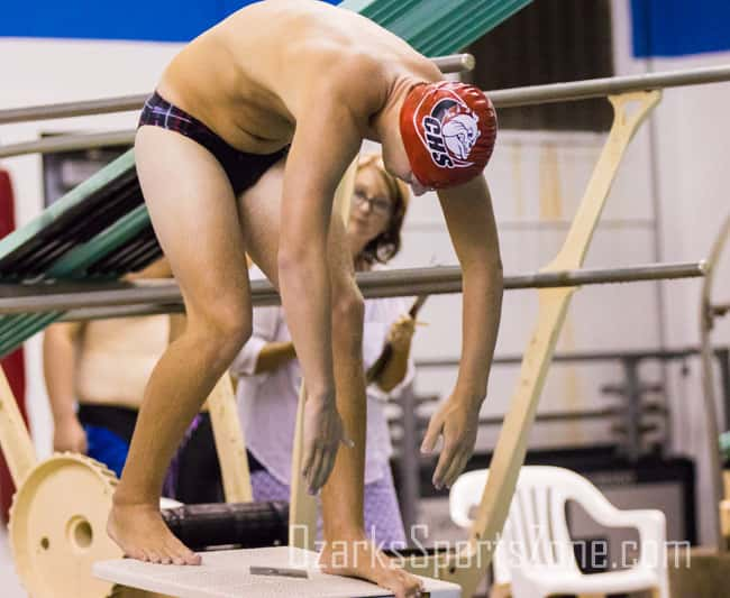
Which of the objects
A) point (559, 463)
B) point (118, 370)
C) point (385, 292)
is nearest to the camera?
point (385, 292)

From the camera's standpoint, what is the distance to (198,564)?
5199mm

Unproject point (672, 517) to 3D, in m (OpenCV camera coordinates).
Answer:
(1.76, 1.26, 16.72)

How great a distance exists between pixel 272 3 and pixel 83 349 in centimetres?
372

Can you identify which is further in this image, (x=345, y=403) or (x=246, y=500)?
(x=246, y=500)

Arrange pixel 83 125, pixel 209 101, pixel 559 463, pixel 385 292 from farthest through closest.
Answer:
pixel 559 463 → pixel 83 125 → pixel 385 292 → pixel 209 101

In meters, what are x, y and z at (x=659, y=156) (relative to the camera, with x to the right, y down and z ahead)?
(1.85, -0.89, 18.28)

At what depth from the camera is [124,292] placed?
605 centimetres

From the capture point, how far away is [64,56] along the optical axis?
12414 mm

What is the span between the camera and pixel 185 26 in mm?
11773

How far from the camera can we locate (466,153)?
4500 millimetres

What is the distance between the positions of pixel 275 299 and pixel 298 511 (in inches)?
21.9

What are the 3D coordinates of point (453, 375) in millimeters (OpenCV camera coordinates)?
(512, 444, 16937)

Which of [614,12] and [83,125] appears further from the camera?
[614,12]

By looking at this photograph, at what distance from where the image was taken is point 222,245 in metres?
5.12

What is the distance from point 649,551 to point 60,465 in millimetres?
3610

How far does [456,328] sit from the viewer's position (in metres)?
16.9

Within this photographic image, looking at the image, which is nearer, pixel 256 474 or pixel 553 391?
pixel 256 474

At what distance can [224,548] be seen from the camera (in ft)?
20.4

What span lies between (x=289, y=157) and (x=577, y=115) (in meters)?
13.6

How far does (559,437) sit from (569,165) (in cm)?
168

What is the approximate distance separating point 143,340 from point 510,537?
221 cm

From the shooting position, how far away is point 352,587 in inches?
189
